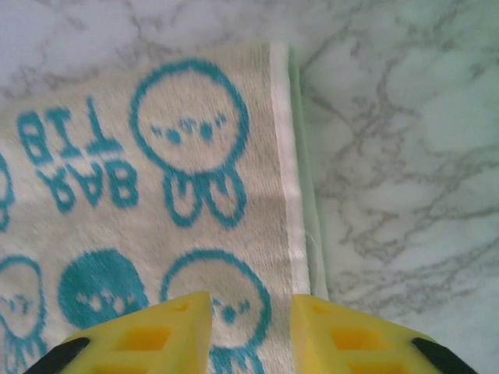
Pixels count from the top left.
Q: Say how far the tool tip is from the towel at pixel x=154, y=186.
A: 7.5 cm
